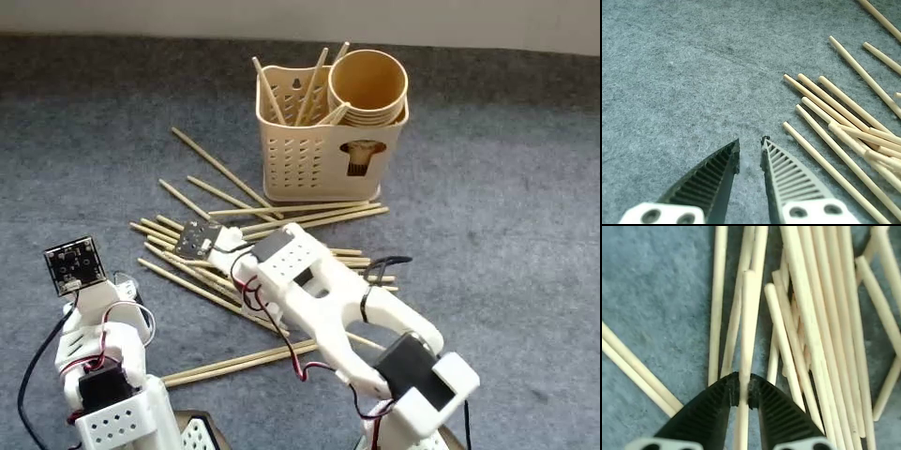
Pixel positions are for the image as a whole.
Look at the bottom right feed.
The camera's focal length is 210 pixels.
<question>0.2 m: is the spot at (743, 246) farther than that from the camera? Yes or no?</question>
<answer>no</answer>
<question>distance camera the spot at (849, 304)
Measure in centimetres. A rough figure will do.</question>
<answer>12 cm</answer>
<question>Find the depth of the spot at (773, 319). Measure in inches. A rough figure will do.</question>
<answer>5 in</answer>
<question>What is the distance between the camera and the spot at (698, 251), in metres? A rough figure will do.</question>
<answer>0.11 m</answer>
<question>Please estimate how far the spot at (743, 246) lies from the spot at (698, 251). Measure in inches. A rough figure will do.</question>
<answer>1 in</answer>
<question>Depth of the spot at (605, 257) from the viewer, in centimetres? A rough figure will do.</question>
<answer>11 cm</answer>
